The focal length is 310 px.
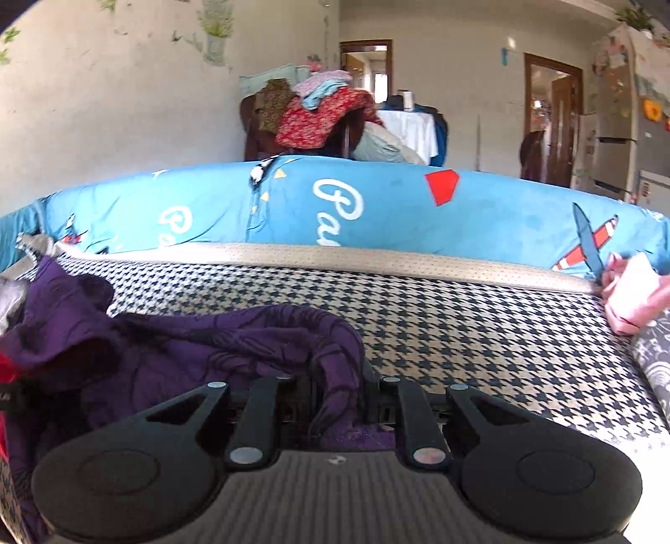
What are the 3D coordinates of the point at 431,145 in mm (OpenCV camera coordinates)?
(524, -801, 1538)

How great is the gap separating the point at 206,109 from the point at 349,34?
3198 millimetres

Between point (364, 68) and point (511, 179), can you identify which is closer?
point (511, 179)

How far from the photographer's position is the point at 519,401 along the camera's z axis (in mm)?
250

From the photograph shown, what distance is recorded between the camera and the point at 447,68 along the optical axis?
116.19 inches

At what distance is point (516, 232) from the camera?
45.0cm

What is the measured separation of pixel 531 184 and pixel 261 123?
1242 millimetres

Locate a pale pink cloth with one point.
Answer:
[632,293]

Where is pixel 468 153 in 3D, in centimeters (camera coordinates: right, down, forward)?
(163.5, -170.2, 336.7)

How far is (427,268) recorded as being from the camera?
459 mm

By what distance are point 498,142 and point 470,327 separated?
385.7cm

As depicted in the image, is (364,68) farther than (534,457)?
Yes

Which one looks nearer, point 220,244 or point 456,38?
point 220,244

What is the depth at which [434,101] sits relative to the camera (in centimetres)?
323.0

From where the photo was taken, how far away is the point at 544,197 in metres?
0.434

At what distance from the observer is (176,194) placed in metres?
0.527

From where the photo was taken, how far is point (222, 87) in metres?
1.289

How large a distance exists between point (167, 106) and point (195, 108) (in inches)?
6.85
